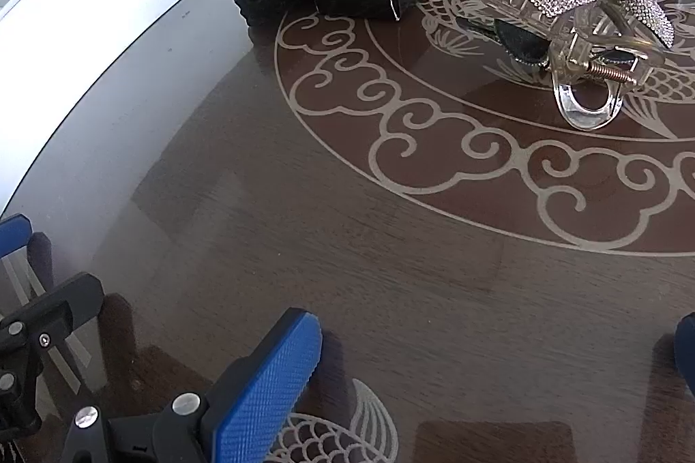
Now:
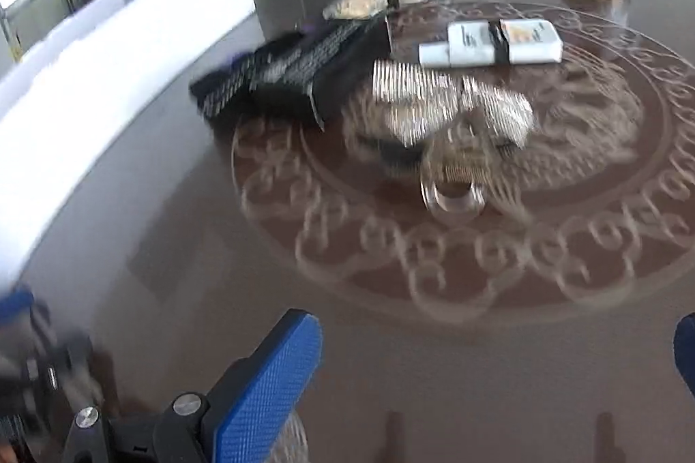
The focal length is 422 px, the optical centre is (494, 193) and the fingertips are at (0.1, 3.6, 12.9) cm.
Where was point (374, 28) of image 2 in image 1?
out of view
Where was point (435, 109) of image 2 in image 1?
out of view
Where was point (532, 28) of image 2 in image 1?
out of view
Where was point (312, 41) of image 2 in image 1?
out of view
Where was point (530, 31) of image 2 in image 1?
out of view
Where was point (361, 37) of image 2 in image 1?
out of view
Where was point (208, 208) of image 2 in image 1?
[241, 120]
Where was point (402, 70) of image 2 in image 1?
out of view
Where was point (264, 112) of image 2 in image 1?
[318, 3]
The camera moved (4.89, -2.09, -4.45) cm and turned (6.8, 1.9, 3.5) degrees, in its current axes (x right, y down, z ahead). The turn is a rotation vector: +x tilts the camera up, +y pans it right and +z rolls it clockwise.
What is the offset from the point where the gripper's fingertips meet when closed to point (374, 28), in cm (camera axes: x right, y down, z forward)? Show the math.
Match in image 1: out of view, so can't triangulate
Depth: about 29.2 cm
Right of the camera: about -9.1 cm
Down from the camera: about -12.5 cm
Offset = (right, down, depth) - fingertips = (-9.1, -12.5, 29.2) - (0.1, 3.6, 12.9) = (-9.2, -16.1, 16.3) cm
Between the fingers? no
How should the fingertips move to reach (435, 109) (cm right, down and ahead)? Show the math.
Match in image 1: out of view, so can't triangulate
Depth: about 19.1 cm
Right of the camera: about -2.8 cm
Down from the camera: about -3.9 cm
Offset = (right, down, depth) - fingertips = (-2.8, -3.9, 19.1) - (0.1, 3.6, 12.9) = (-2.9, -7.5, 6.2) cm
Between the fingers? no
